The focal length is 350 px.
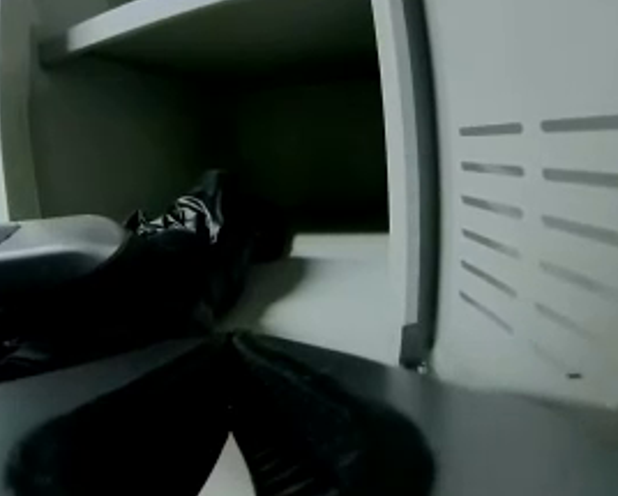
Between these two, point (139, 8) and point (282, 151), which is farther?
point (282, 151)

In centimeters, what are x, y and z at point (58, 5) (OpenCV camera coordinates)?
(-20.4, -19.2, 19.2)

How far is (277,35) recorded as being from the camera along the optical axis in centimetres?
25.0

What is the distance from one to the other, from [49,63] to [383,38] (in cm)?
25.5

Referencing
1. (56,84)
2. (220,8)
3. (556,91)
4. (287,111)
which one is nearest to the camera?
(556,91)

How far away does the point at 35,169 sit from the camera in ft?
0.66

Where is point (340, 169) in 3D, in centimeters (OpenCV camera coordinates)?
(4.9, -11.7, 52.7)

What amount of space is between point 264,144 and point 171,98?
7.52 inches

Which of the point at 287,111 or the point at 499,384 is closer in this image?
the point at 499,384

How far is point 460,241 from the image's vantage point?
0.398 ft

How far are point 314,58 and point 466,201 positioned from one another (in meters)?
0.30

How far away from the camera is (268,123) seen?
52.8cm

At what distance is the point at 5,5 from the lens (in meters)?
0.14

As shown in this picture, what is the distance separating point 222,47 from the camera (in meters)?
0.27

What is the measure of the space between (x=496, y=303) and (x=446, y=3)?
9.4 centimetres

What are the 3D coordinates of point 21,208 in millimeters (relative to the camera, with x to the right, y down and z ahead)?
(-195, -17, 191)

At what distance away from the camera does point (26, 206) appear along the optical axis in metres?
0.19

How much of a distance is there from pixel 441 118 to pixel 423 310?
0.239ft

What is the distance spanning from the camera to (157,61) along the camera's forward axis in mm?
285

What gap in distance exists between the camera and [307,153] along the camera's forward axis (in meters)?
0.53

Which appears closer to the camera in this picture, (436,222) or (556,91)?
(556,91)

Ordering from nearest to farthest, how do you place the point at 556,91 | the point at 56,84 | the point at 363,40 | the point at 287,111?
1. the point at 556,91
2. the point at 56,84
3. the point at 363,40
4. the point at 287,111

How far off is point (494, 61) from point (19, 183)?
0.27 m
